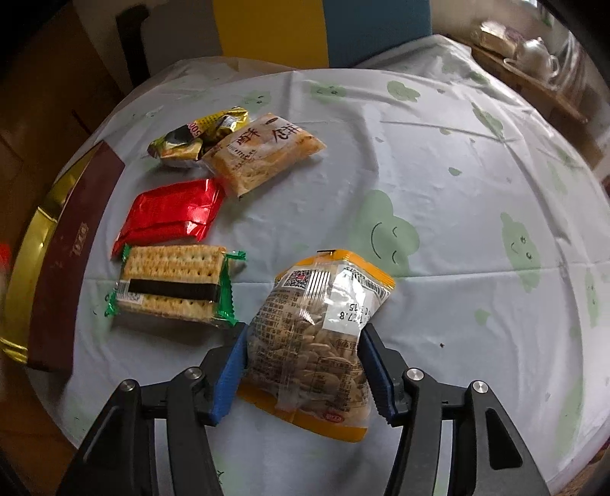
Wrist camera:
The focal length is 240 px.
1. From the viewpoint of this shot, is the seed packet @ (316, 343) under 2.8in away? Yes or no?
No
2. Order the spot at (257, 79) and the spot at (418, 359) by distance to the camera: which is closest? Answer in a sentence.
Of the spot at (418, 359) and the spot at (257, 79), the one nearer the lens is the spot at (418, 359).
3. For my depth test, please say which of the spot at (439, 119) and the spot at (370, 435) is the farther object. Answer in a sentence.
Looking at the spot at (439, 119) and the spot at (370, 435), the one further back is the spot at (439, 119).
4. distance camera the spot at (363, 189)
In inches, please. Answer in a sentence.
Relative to the camera, the spot at (363, 189) sits at a depth of 6.3in.
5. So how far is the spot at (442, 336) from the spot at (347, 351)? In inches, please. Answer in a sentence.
The spot at (442, 336) and the spot at (347, 351) sit about 2.4in from each other.
